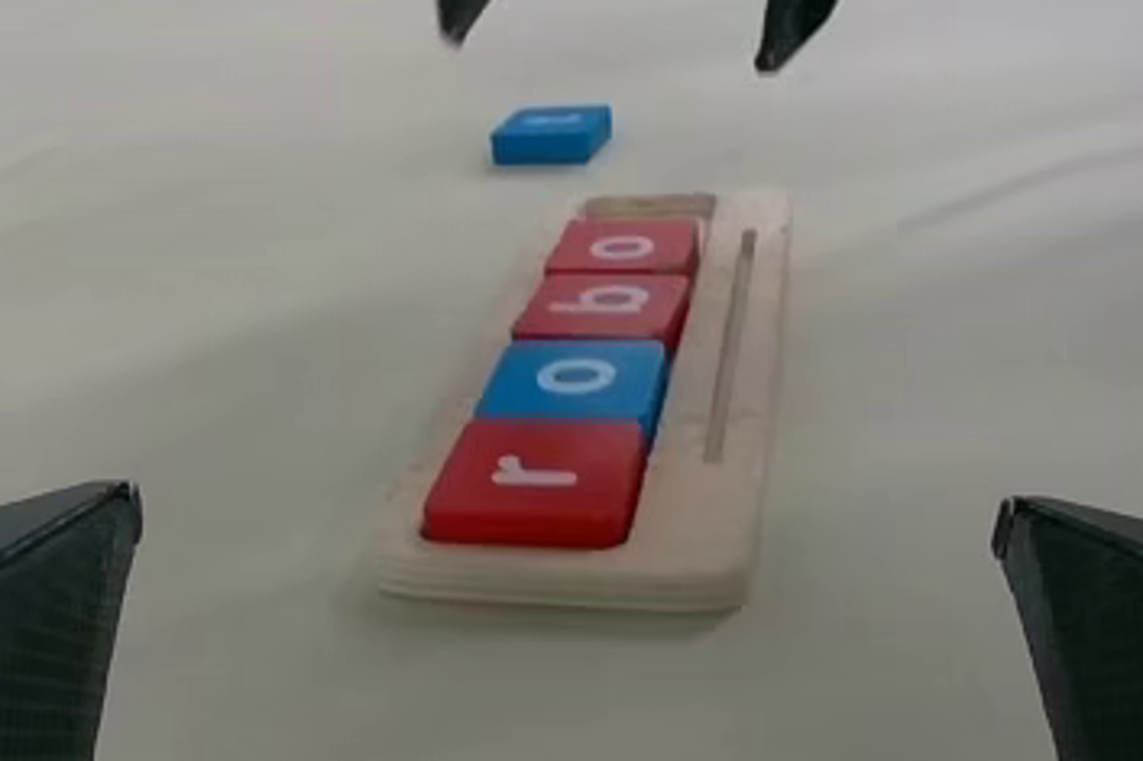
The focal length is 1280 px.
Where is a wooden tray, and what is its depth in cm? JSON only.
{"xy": [688, 561], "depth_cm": 18.6}
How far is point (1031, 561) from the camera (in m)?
0.099
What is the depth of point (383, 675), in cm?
18.2
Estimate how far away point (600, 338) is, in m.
0.244
